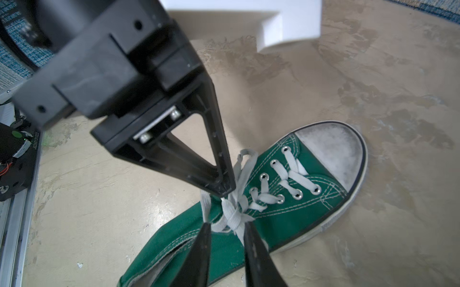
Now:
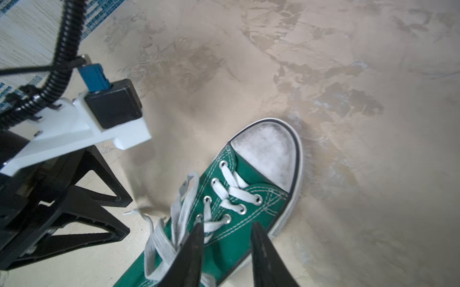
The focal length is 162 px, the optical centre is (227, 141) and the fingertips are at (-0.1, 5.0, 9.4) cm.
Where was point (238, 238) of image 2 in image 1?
[290, 219]
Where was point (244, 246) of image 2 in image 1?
[295, 228]
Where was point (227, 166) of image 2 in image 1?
[291, 152]
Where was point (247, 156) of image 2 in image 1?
[313, 148]
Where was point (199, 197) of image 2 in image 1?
[256, 173]
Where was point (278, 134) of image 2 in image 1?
[348, 136]
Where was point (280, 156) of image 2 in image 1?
[347, 156]
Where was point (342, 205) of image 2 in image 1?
[396, 223]
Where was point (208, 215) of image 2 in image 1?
[265, 189]
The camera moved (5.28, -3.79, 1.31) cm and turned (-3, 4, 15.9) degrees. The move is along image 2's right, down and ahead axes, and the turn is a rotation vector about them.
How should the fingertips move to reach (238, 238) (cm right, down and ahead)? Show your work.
Same point in image 1: (290, 219)
Lens distortion: small
With the camera's turn undone = (290, 219) rotated by (3, -4, -15.9) degrees = (293, 189)
Parallax in x = 293 - 238 = 55 px
Pixels from centre = 293 - 227 = 66 px
Depth = (focal length * move right - pixels from centre * move ahead) / parallax = (162 * 5.28 - 66 * 1.31) / 55 = (855.36 - 86.46) / 55 = 768.9 / 55 = 14.0 cm
Right of the camera ≈ 1.0 cm
Down from the camera ≈ 7.8 cm
From the fingertips = (right, down, depth) - fingertips = (1.0, 7.8, 14.0) - (-0.1, 5.0, 9.4) = (1.1, 2.8, 4.6) cm
Is that point where the fingertips would close? no
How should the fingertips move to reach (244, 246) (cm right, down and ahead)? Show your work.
Same point in image 1: (295, 228)
Lens distortion: small
With the camera's turn undone = (295, 228) rotated by (3, -4, -15.9) degrees = (300, 196)
Parallax in x = 300 - 244 = 56 px
Pixels from centre = 300 - 227 = 73 px
Depth = (focal length * move right - pixels from centre * move ahead) / parallax = (162 * 5.28 - 73 * 1.31) / 56 = (855.36 - 95.63) / 56 = 759.73 / 56 = 13.6 cm
Right of the camera ≈ 1.5 cm
Down from the camera ≈ 8.2 cm
From the fingertips = (right, down, depth) - fingertips = (1.5, 8.2, 13.6) - (-0.1, 5.0, 9.4) = (1.6, 3.2, 4.2) cm
Is that point where the fingertips would close? no
